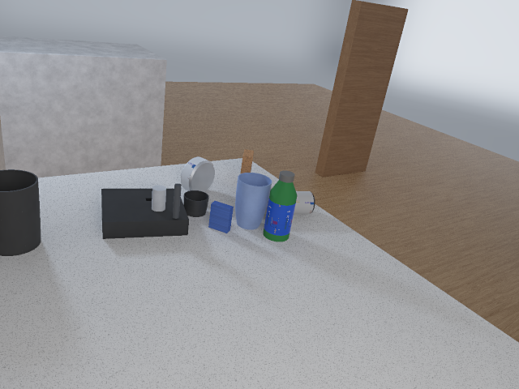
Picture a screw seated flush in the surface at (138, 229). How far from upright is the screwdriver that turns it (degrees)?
90°.

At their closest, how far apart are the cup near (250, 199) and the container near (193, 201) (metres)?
0.060 meters.

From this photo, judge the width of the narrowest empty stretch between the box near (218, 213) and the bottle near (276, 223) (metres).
0.068 meters.

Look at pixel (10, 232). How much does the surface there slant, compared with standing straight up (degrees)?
1°.

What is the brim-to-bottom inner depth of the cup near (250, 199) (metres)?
0.101 meters.

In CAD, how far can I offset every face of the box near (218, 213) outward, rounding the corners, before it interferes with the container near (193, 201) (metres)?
0.035 meters.

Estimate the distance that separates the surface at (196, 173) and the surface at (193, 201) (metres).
0.100 meters.

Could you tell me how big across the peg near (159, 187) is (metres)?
0.027 meters.

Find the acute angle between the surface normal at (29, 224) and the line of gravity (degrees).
89°.

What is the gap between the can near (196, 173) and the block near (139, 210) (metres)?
0.032 meters.

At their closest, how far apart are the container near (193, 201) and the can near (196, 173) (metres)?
0.036 meters.

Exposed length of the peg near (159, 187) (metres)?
0.045 meters.

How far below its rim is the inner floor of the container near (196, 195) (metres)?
0.036 meters.

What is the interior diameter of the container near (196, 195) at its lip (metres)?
0.050 meters.

